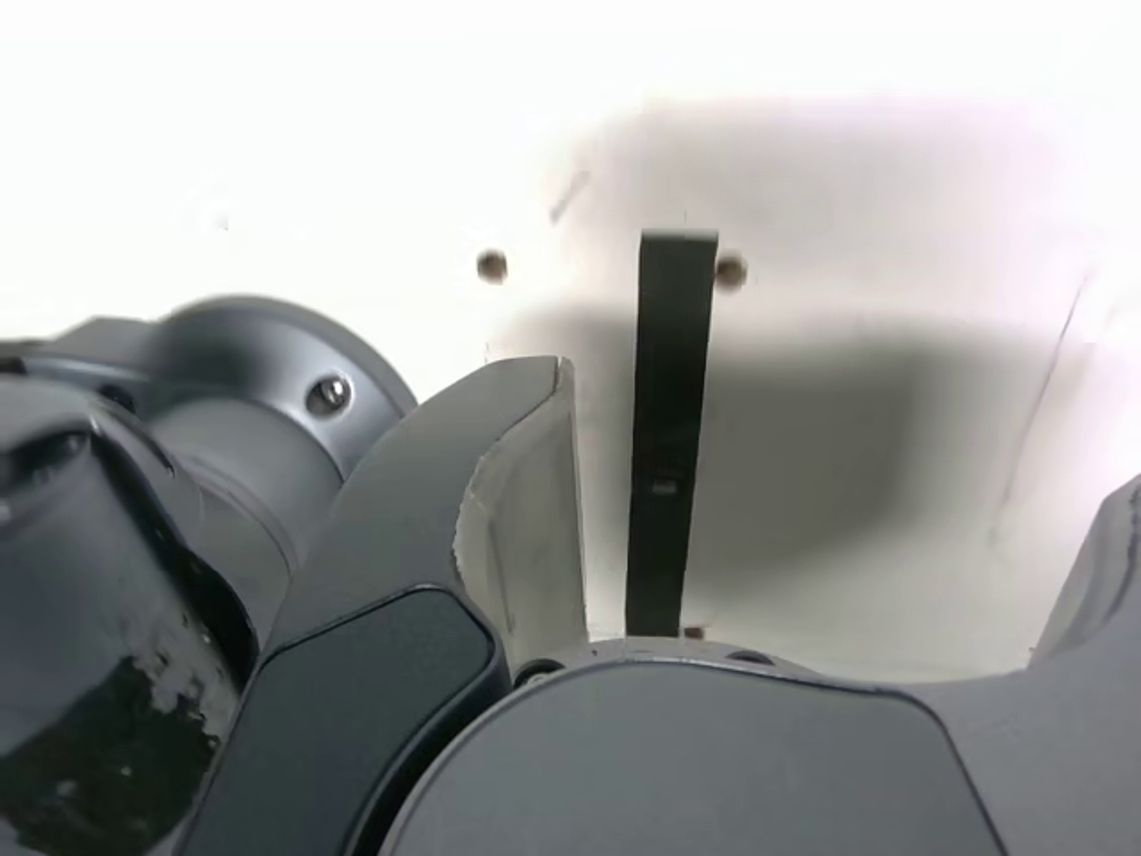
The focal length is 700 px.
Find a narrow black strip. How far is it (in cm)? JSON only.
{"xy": [673, 428], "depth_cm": 21.1}
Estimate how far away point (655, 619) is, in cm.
25.3
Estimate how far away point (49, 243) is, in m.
0.206
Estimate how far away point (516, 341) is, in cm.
20.3
